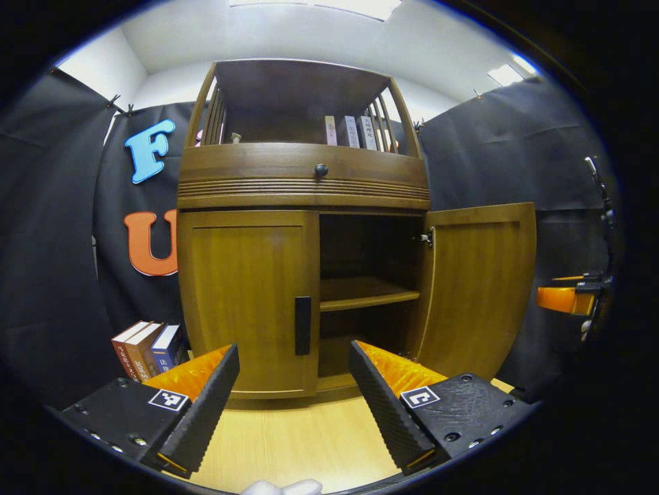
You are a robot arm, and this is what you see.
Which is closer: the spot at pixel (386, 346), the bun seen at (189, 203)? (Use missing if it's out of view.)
missing
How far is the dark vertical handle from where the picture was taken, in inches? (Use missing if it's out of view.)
15.7 inches
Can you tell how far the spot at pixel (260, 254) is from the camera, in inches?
14.8 inches
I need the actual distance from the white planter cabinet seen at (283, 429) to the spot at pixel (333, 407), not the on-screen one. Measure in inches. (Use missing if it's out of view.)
missing
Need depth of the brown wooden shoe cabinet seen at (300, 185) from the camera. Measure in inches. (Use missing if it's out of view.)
15.3 inches
